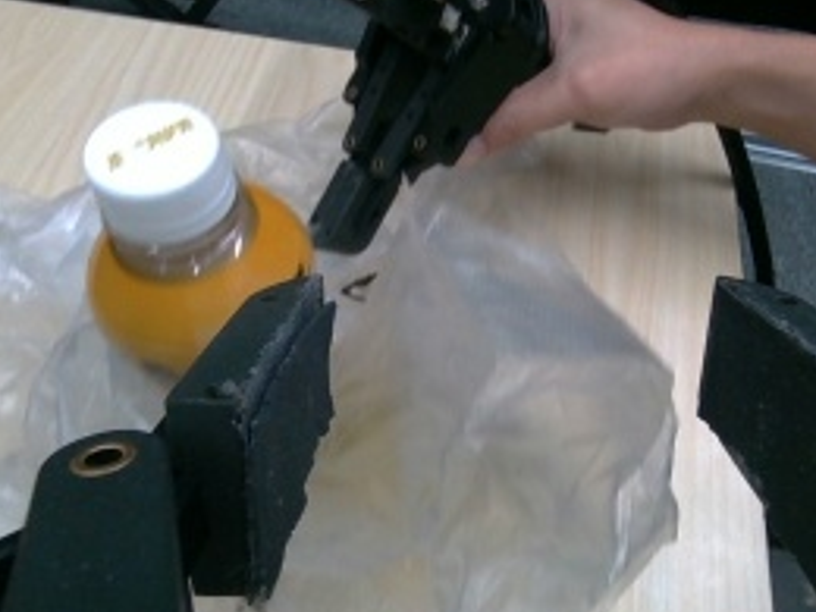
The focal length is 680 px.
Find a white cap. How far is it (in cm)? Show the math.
Position in the image: (161, 171)
Edge pixels: (136, 104), (185, 240)
Span in pixels = sqrt((185 - 136)^2 + (240 - 104)^2) = 145 px
Actual span: about 3.3 cm
Distance = focal length * actual span / span in pixels = 680 * 3.3 / 145 = 15.5 cm
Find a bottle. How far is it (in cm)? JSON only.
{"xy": [205, 240], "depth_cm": 16.0}
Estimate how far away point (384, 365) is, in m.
0.278
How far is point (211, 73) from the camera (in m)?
0.407
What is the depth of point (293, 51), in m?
0.421
